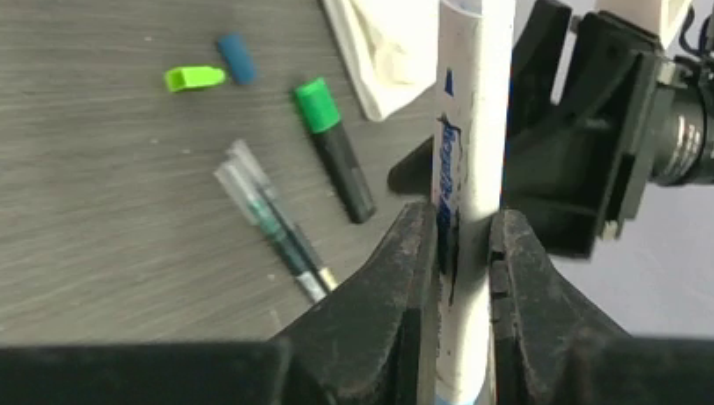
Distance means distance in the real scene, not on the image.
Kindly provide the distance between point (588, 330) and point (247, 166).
approximately 39 cm

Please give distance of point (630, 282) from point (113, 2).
approximately 57 cm

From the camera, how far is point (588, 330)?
approximately 8 cm

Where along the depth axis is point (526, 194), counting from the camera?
approximately 33 cm

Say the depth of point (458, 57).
approximately 12 cm

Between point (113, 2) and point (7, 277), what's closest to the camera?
point (7, 277)

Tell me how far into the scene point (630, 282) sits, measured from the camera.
approximately 76 cm

